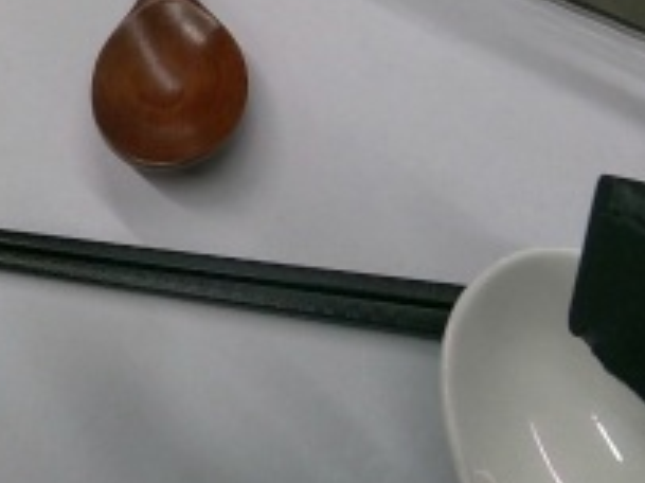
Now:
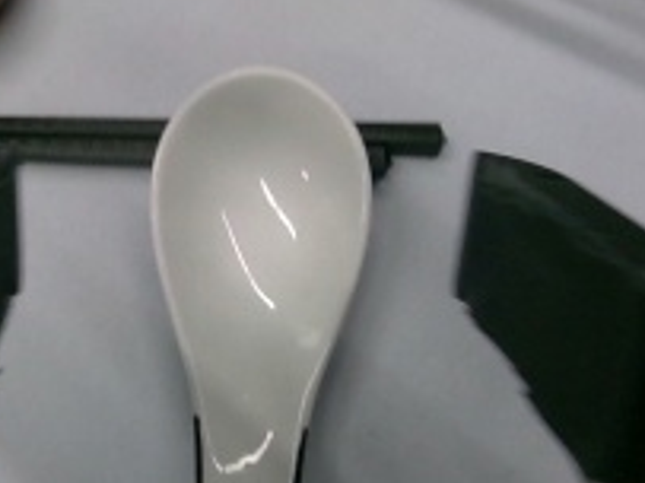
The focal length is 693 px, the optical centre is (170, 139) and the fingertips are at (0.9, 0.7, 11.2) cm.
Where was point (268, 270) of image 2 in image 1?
out of view
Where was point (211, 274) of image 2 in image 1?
[518, 477]
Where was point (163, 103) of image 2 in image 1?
[411, 259]
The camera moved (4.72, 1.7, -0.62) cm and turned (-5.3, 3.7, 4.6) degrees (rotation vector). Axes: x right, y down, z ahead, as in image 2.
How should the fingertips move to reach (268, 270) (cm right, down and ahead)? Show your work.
In image 1: out of view, so can't triangulate
Depth by eye ≈ 13.1 cm
Right of the camera = (x - centre x) * depth / focal length = (268 - 170) * 13.1 / 693 = 1.9 cm
Down from the camera = (y - centre y) * depth / focal length = (270 - 139) * 13.1 / 693 = 2.5 cm
From the fingertips = (right, down, depth) - fingertips = (1.9, 2.5, 13.1) - (0.9, 0.7, 11.2) = (1.0, 1.8, 1.9) cm
Is that point where the fingertips would close? no
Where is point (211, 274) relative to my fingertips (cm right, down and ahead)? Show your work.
In image 1: (518, 477)
Lens distortion: small
Corrected for the turn = (518, 477) rotated by (5.3, -3.7, -4.6) degrees = (474, 367)
Parallax in x = 474 - 211 = 263 px
Pixels from centre = 474 - 170 = 304 px
Depth = (focal length * move right - pixels from centre * move ahead) / parallax = (693 * 4.72 - 304 * (-0.62)) / 263 = (3270.96 - (-188.48)) / 263 = 3459.44 / 263 = 13.2 cm
Right of the camera = (x - centre x) * depth / focal length = (211 - 170) * 13.2 / 693 = 0.8 cm
Down from the camera = (y - centre y) * depth / focal length = (274 - 139) * 13.2 / 693 = 2.6 cm
From the fingertips = (right, down, depth) - fingertips = (0.8, 2.6, 13.2) - (0.9, 0.7, 11.2) = (-0.1, 1.9, 2.0) cm
Is that point where the fingertips would close? no
